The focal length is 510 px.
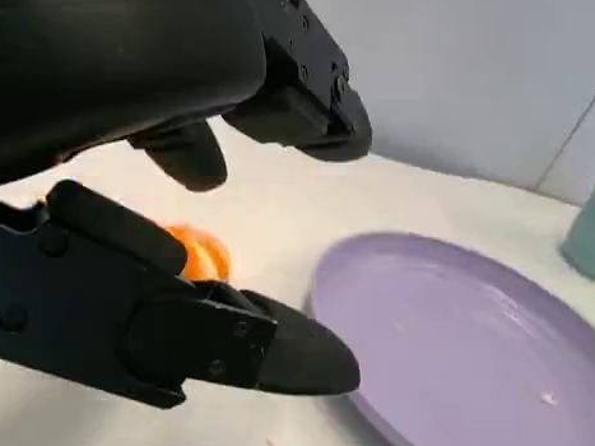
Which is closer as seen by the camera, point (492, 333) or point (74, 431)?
point (74, 431)

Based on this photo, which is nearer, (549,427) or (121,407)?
(121,407)

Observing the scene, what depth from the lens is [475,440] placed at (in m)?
0.25

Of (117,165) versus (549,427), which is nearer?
(549,427)

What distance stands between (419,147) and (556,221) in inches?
6.17

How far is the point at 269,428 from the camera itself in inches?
8.94

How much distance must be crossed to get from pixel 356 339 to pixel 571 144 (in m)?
0.40

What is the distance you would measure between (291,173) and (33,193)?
0.666 feet

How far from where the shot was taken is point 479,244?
1.402 feet

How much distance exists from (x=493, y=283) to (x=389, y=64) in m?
0.27

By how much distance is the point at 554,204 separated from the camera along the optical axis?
550 millimetres

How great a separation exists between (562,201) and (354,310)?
0.39 metres

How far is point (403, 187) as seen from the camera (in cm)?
47.5

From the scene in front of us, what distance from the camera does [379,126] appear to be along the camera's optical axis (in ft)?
1.81

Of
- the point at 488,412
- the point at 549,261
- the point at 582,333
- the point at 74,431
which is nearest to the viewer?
the point at 74,431

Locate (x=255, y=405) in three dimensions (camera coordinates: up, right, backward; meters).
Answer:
(-0.086, -0.020, -0.236)

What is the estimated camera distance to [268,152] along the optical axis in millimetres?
454

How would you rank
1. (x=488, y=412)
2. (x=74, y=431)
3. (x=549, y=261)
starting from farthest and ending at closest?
(x=549, y=261), (x=488, y=412), (x=74, y=431)

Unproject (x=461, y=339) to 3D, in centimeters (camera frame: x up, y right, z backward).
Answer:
(-7.2, 10.0, -31.2)

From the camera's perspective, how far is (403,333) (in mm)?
302

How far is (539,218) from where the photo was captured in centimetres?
50.8

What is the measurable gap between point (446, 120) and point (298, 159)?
0.18 m

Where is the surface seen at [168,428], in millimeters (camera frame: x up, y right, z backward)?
(-88, -55, -212)
